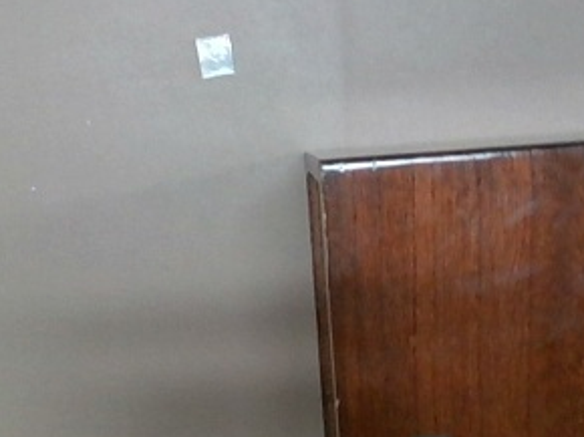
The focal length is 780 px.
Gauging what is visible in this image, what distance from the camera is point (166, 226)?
0.571 m

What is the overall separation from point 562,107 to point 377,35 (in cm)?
14.2

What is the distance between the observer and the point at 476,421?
0.375m

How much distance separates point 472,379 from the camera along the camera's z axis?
0.373m

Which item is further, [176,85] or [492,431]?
[176,85]

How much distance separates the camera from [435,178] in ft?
1.188

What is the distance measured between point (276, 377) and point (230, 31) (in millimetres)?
256

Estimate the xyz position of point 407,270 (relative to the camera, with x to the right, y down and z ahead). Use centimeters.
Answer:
(5.2, 2.3, 36.7)

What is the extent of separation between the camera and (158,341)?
0.580 metres

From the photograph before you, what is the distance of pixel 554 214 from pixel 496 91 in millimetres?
222

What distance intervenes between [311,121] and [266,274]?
116 millimetres

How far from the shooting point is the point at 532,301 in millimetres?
370

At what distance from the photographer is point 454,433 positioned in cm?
37.6

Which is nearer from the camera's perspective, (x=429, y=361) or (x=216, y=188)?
(x=429, y=361)

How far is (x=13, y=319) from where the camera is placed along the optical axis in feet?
1.888

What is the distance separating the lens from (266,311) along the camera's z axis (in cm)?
57.9

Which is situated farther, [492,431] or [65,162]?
[65,162]

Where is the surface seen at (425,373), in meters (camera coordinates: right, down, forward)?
(0.061, 0.071, 0.372)

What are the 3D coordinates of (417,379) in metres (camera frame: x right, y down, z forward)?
(0.057, 0.074, 0.372)

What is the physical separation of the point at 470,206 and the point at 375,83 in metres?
0.221

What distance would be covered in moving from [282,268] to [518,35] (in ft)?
0.782
